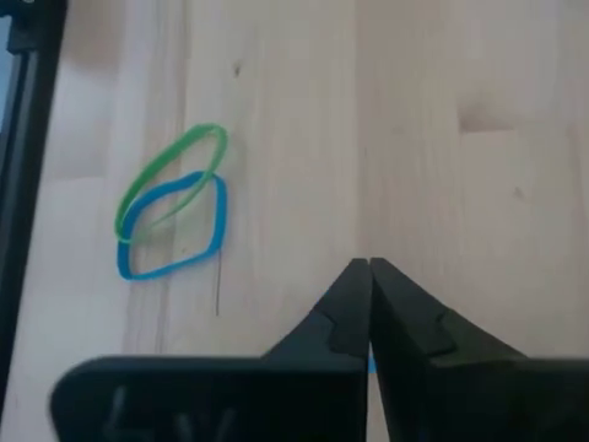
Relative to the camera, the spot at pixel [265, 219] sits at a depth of 19 cm.
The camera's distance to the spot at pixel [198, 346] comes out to 19 cm.
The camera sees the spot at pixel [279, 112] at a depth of 20 cm.
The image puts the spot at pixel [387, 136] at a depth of 18 cm.
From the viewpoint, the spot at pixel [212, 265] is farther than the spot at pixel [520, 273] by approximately 4 cm.
